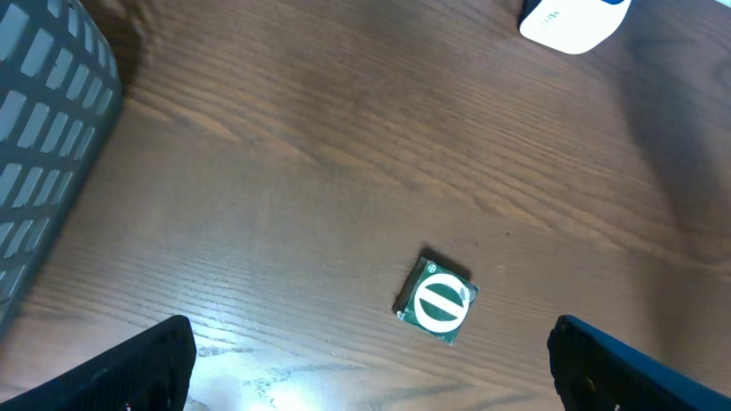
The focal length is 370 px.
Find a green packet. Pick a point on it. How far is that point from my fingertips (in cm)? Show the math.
Where the fingertips would meet: pixel (364, 337), depth ≈ 9.5 cm
Green packet: pixel (438, 295), depth ≈ 35.4 cm
Forward = object depth - fingertip depth = 35.4 - 9.5 = 25.9 cm
Right of the fingertips ≈ 6.7 cm
Down from the fingertips ≈ 5.1 cm
Straight-line distance = √(forward² + right² + down²) = √(25.9² + 6.7² + 5.1²) = 27.2 cm
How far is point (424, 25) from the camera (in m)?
0.386
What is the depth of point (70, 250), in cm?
30.9
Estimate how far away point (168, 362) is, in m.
0.088
